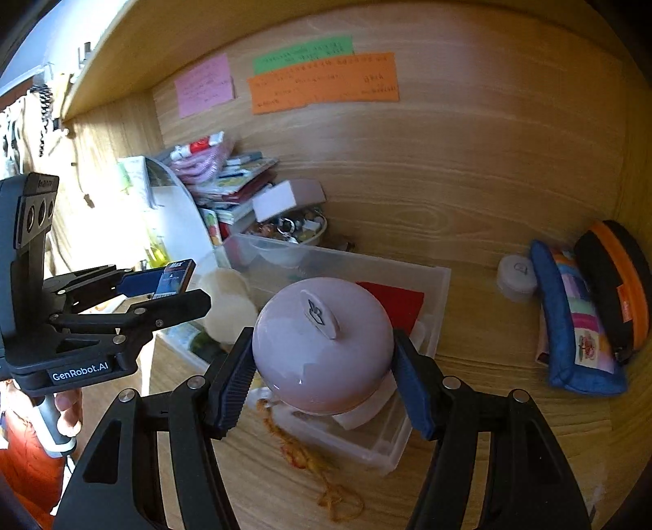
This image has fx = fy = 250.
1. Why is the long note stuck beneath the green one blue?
It isn't blue; the long note beneath the green one is orange.
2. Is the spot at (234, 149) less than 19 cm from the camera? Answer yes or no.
No
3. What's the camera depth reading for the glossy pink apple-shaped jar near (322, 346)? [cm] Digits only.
8.8
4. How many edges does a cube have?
A cube has 12 edges.
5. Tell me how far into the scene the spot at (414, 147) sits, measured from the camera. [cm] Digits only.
25.8
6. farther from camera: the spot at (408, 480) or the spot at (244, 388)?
spot at (408, 480)
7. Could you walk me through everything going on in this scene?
A black gripper holds a shiny, rounded pink object above a clear plastic bin on a wooden surface. Behind it are a pile of books and packets, a small white box and a bowl of odds and ends, with colourful paper notes stuck to the wooden wall. Two zippered pouches sit on the right, and a second black device marked GenDAS is on the left with part of a hand near it.
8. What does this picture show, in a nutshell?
It shows a black gripper holding a glossy pink object over a clear bin on a cluttered wooden surface.
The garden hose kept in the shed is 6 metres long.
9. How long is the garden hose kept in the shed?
The garden hose is 6 metres long.
